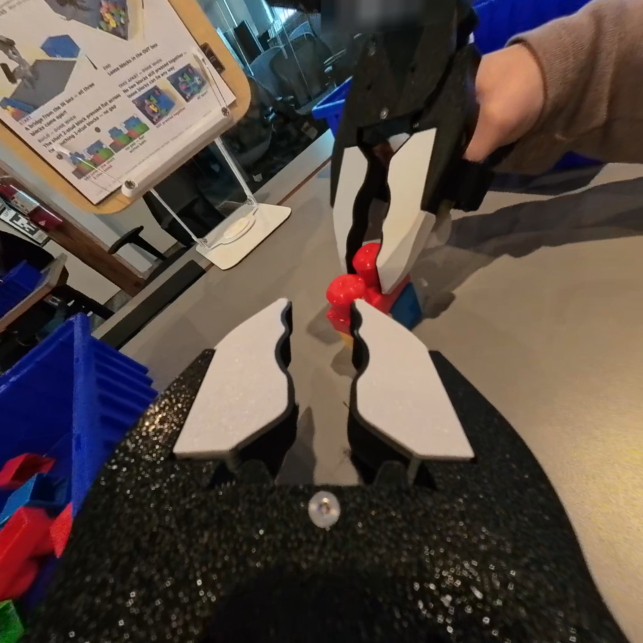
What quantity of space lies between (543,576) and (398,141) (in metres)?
0.20

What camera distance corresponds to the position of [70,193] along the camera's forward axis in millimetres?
386

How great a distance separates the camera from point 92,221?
9.596 ft

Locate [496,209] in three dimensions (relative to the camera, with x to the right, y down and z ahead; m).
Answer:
(0.173, -0.111, 0.267)

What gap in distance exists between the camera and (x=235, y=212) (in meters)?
0.62

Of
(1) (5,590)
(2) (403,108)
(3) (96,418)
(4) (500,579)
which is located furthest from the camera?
(1) (5,590)

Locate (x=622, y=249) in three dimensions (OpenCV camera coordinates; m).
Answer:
(0.211, -0.050, 0.189)

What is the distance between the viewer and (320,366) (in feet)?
0.81

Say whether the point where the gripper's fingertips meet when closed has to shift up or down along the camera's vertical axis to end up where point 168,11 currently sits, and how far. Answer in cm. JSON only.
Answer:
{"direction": "up", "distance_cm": 44.2}

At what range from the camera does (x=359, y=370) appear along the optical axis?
0.344 ft

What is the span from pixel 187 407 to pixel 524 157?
0.25m

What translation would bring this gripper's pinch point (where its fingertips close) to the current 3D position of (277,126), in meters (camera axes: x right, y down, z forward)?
(-0.510, -2.254, 2.980)

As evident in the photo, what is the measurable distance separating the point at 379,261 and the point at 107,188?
44.8 cm

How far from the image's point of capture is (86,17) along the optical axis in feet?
1.17

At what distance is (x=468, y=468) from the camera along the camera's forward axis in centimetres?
6.0

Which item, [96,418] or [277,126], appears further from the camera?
[277,126]

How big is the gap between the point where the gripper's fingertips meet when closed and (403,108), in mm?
118

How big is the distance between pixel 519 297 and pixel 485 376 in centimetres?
7.2

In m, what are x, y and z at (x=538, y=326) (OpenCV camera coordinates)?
(0.147, 0.004, 0.183)

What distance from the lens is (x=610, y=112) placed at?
16.0 cm

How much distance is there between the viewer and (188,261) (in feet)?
1.92

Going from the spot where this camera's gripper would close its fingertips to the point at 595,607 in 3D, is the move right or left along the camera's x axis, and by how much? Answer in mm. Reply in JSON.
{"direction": "right", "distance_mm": 43}

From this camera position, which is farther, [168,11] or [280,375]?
[168,11]

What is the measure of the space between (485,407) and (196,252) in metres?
0.63

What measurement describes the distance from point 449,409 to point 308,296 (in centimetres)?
25.7

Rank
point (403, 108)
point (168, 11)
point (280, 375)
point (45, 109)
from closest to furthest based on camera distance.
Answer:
point (280, 375) → point (403, 108) → point (45, 109) → point (168, 11)
